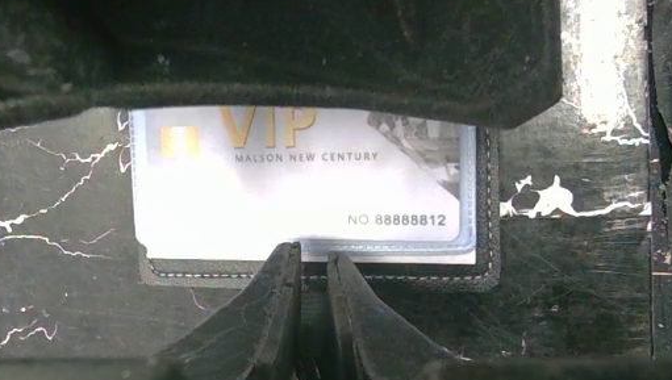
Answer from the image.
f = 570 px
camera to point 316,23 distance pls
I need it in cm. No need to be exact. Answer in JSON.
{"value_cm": 7}
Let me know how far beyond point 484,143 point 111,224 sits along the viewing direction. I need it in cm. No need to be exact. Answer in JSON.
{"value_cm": 4}
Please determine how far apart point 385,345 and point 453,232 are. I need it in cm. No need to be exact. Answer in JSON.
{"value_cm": 7}
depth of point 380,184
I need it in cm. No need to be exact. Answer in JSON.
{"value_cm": 15}
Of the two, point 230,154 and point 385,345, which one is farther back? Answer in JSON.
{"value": "point 230,154"}
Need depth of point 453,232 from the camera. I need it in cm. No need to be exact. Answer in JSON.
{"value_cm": 14}
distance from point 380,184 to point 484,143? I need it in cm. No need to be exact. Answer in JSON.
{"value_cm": 3}
